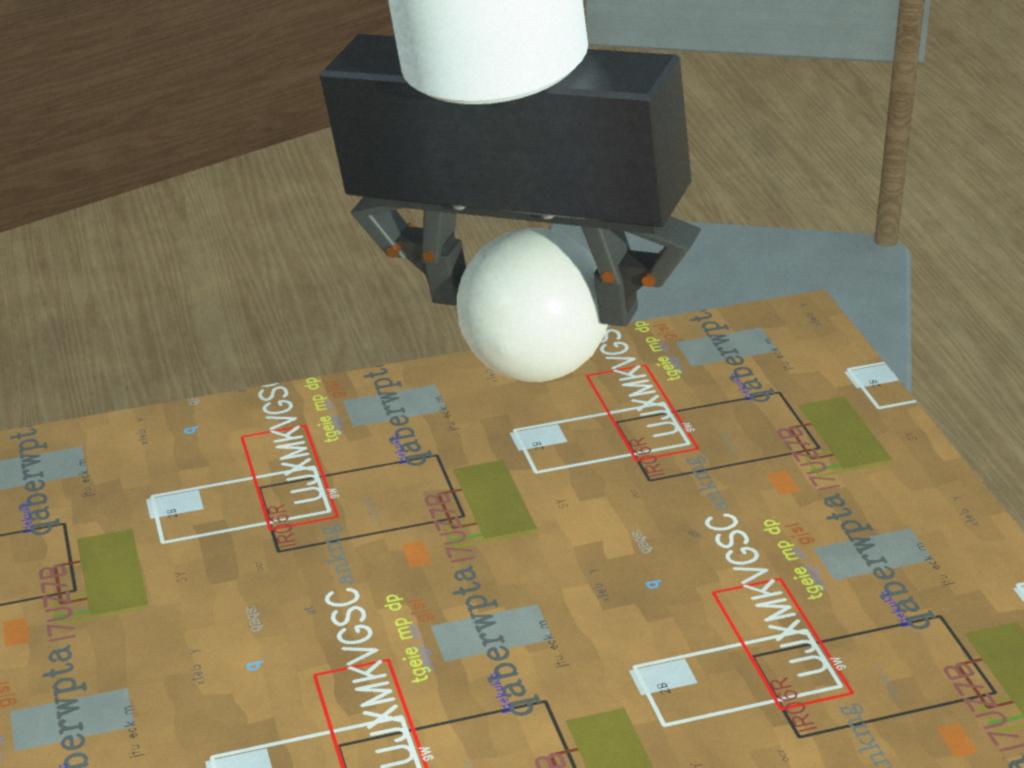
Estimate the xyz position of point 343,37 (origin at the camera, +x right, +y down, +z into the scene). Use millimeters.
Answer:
(-307, -632, 3560)

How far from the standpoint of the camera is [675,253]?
67.1cm

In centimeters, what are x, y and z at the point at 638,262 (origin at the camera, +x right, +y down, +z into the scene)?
(4.5, -4.3, 68.7)

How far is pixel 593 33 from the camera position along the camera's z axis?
226.2cm

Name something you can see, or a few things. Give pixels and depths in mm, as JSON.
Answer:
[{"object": "ball", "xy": [531, 305], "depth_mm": 692}]

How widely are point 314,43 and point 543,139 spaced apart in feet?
9.667

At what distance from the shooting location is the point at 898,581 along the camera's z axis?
1.089m

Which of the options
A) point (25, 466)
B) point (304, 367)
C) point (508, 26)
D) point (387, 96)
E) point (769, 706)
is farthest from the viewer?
point (304, 367)

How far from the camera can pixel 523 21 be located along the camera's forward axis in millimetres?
621

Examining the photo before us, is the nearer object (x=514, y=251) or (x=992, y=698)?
(x=514, y=251)

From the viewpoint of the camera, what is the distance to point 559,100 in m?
0.642

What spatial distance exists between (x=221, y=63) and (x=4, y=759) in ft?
8.440

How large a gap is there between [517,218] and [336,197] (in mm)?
2756

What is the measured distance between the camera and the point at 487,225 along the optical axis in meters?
3.322

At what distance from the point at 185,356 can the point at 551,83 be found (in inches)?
95.20

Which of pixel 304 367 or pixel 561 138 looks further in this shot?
pixel 304 367

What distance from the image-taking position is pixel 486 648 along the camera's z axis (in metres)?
1.048

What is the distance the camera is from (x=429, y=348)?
301.0 centimetres
